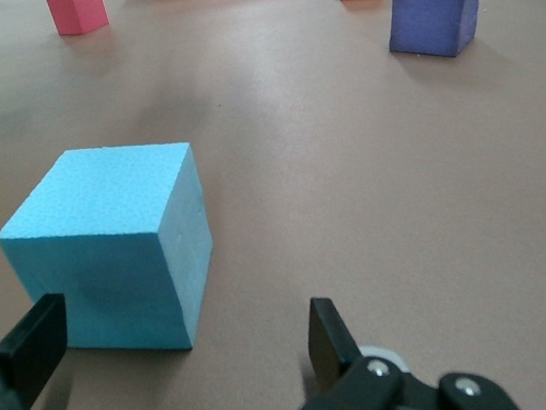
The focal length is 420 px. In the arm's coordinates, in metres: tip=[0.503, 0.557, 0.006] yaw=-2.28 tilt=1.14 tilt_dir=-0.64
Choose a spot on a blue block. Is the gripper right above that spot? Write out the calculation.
Blue block: at (110, 232)
Where the gripper would land: (191, 305)
Error right in the image ≈ -0.017 m
Error up in the image ≈ -0.004 m
Image right, in the arm's axes = (cos(yaw), sin(yaw)) = (cos(-2.28), sin(-2.28)) = (-0.651, -0.759)
Image up, in the arm's axes = (-sin(yaw), cos(yaw)) = (0.759, -0.651)
Move = error right × image right + error up × image up = -0.017 × (-0.651, -0.759) + (-0.004) × (0.759, -0.651) = (0.008, 0.016) m
Goal = tip + move = (0.503, 0.557) + (0.008, 0.016) = (0.511, 0.573) m
Length of the move = √(0.008² + 0.016²) = 0.018 m
Lined up (within 0.02 m)? 0.018 < 0.02, so yes
